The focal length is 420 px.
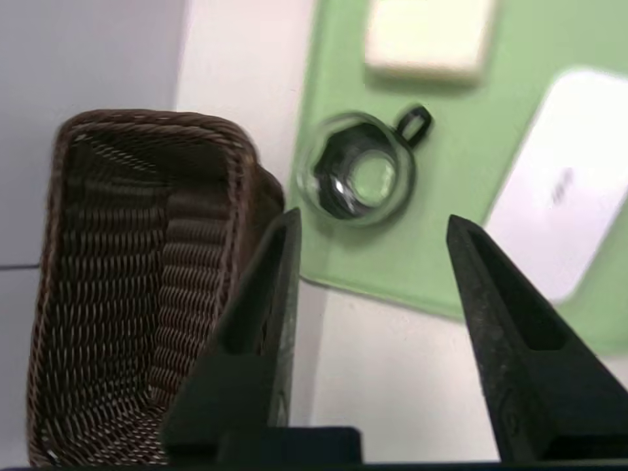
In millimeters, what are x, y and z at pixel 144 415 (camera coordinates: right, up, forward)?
(-159, -171, 407)

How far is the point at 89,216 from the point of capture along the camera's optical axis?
367mm

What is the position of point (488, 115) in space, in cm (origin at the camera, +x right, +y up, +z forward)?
(11.8, 8.1, 27.6)

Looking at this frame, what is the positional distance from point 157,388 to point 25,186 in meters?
0.22

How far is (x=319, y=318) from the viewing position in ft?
1.13

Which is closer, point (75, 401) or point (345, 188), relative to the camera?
point (345, 188)

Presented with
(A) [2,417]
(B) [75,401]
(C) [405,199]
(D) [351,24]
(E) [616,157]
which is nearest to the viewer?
(E) [616,157]

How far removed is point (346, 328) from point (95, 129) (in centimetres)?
24.4

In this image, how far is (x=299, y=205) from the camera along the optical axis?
0.35 meters

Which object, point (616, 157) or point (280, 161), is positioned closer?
point (616, 157)

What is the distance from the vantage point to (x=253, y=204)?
0.26 metres

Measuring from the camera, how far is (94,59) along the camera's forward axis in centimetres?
36.4

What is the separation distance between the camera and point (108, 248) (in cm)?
38.4

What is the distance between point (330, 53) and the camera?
1.124ft

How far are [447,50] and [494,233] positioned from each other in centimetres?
12.2

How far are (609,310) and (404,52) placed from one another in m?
0.21

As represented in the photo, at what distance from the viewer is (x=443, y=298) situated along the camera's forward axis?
0.29m

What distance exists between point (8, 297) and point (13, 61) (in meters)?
0.18

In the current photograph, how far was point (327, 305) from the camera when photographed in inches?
13.39

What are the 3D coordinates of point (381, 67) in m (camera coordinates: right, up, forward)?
(0.047, 0.117, 0.291)

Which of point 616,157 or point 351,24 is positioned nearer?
point 616,157

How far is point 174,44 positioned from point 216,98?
0.236 feet

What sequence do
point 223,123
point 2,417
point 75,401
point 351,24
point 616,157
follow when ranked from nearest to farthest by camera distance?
point 616,157
point 223,123
point 351,24
point 2,417
point 75,401
